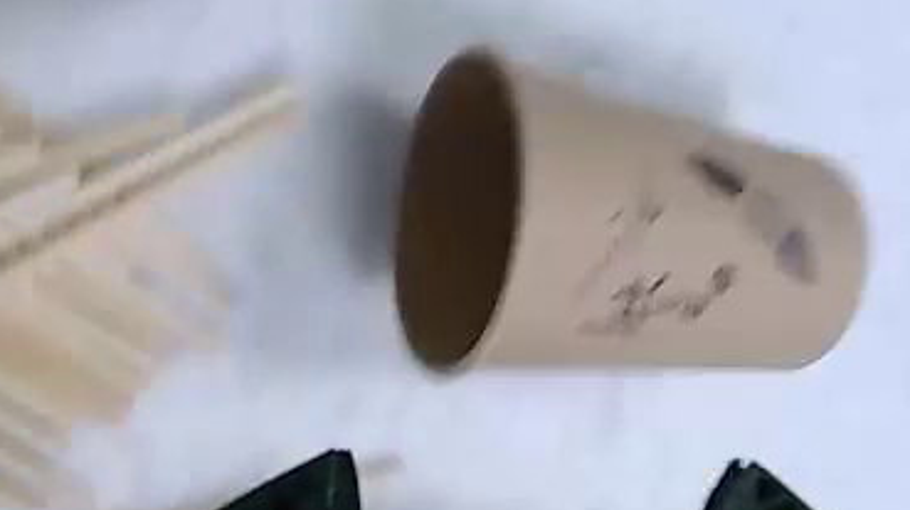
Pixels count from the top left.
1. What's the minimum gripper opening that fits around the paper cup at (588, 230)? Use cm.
~5.2cm
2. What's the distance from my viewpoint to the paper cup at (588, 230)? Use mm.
~205mm
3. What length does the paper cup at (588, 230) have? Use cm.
~9.9cm
